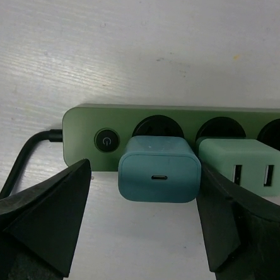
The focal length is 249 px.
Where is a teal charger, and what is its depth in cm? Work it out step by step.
Location: (159, 165)
Opposite edges: (118, 167), (200, 170)
Span in the image = sqrt((200 - 118)**2 + (170 - 167)**2) = 82 px
Real span ~ 4.1 cm
Depth = focal length * real span / span in the image = 249 * 4.1 / 82 = 12.4 cm
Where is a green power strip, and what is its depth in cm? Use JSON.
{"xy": [189, 119], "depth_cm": 16.6}
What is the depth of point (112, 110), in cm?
16.7
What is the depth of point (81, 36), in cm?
18.8
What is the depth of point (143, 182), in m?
0.123
